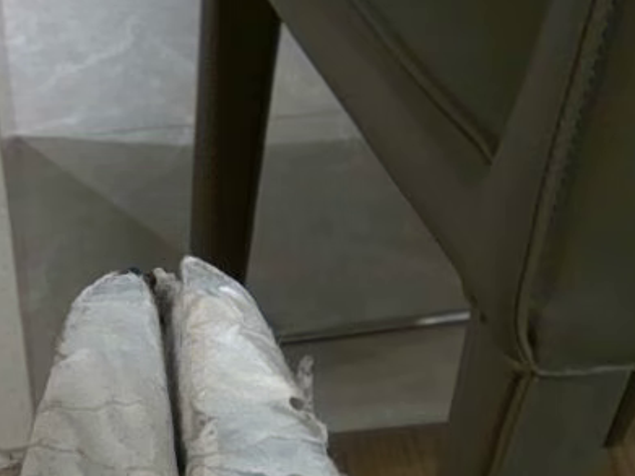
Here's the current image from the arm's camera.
Question: Judging by depth only, is the point at 533,281 nearer to the viewer than the point at 405,109? Return a boolean.
Answer: true

Question: Which of these is closer to the viewer: the point at 536,212 or the point at 57,179?
Answer: the point at 536,212

Question: The point at 124,228 — depth (centimeters)? Roughly is fine.
Answer: around 128 cm

Question: Compute the depth of the point at 564,62 in camera coordinates. (in centimeters) Roughly is fine.
Answer: around 29 cm

Question: Compute the depth of the point at 410,421 in camera coordinates. (in centimeters) Roughly is fine.
Answer: around 106 cm

Question: Say how far the point at 57,179 is from the point at 410,421. (in centimeters) Roughly is fine.
Answer: around 58 cm

Question: Distance between the point at 533,281 and the point at 536,212 please
(in centimeters) Roughly is fine.
Answer: around 2 cm

